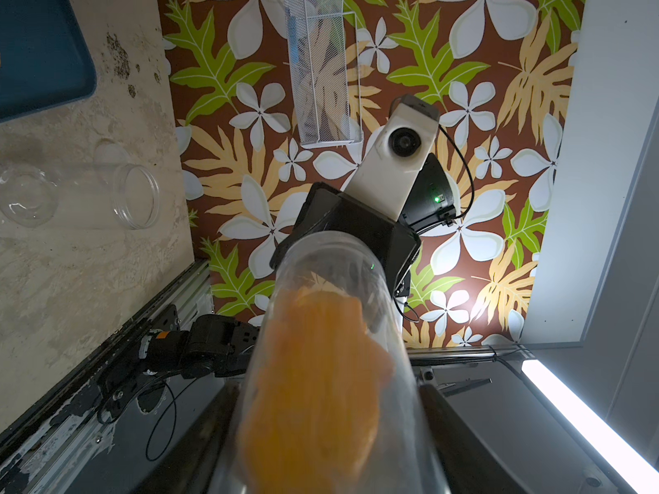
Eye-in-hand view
Distance from the fingertips to the blue tray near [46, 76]: 43.8 centimetres.
